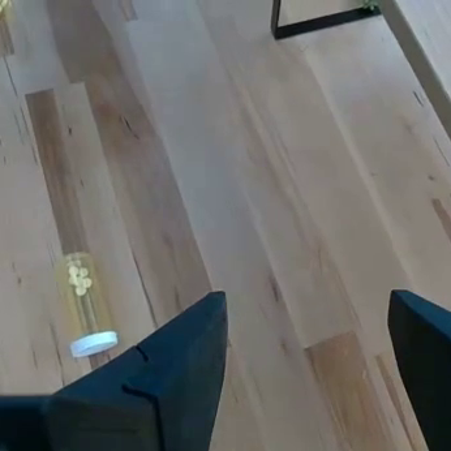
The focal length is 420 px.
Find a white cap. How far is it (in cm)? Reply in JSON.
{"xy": [101, 340], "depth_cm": 26.0}
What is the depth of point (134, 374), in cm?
6.3
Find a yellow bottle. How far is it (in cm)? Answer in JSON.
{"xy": [77, 274], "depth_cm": 28.3}
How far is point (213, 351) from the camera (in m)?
0.087
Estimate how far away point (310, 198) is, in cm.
32.1
